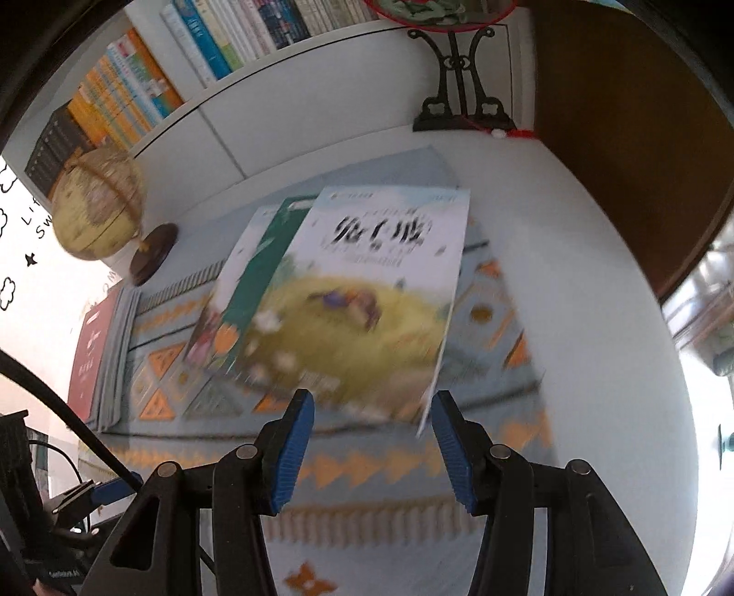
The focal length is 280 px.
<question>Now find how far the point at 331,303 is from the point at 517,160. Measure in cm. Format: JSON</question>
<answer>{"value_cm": 28.6}</answer>
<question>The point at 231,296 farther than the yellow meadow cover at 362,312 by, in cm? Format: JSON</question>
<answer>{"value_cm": 6.4}</answer>
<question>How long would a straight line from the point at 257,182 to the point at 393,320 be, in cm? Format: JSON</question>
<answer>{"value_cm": 35.9}</answer>
